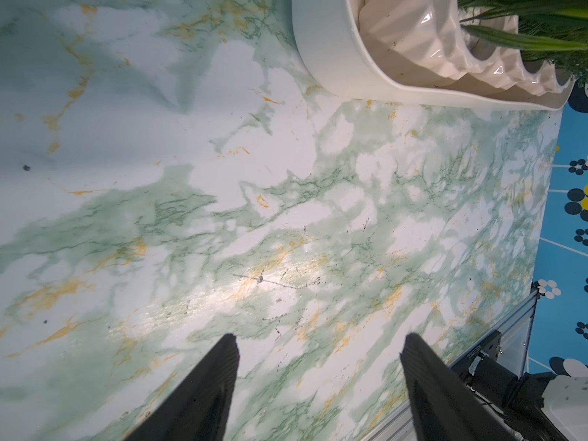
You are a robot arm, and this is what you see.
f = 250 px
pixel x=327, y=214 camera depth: 23.3 cm
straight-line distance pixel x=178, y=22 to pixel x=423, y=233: 31.8 cm
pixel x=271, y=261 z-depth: 21.5 cm
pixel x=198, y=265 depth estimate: 18.7 cm
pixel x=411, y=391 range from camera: 8.7 cm
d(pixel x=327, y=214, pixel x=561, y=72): 30.0 cm
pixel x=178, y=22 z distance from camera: 14.8 cm
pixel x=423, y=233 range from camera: 31.4 cm
